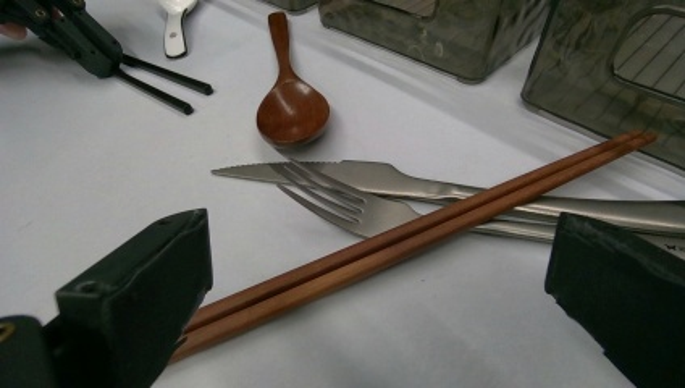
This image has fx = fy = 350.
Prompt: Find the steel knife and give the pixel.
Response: (364,172)

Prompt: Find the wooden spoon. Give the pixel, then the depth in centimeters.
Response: (293,109), 20.2 centimetres

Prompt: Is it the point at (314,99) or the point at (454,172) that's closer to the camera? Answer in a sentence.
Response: Pretty sure it's the point at (454,172).

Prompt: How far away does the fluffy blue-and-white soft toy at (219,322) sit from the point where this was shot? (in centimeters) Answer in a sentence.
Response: The camera can't see the fluffy blue-and-white soft toy from here.

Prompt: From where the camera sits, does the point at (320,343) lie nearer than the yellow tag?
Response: I can't spot any yellow tag.

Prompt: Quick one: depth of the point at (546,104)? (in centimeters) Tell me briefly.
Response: 18.5 centimetres.

